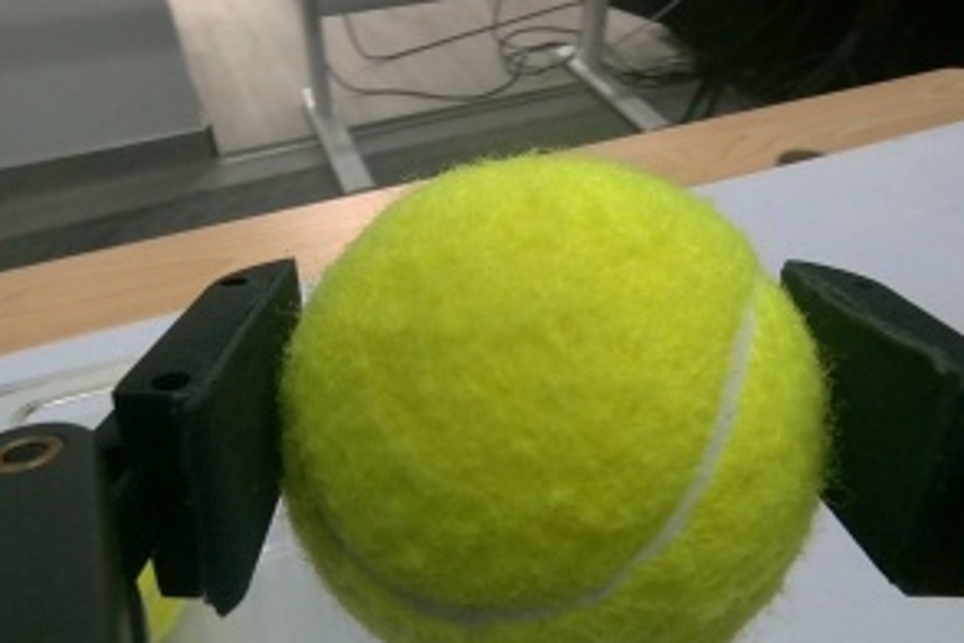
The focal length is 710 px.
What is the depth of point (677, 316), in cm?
7.8
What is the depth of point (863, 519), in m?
0.09
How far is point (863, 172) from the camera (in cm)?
47.1
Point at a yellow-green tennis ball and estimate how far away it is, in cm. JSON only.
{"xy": [552, 392], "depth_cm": 7.4}
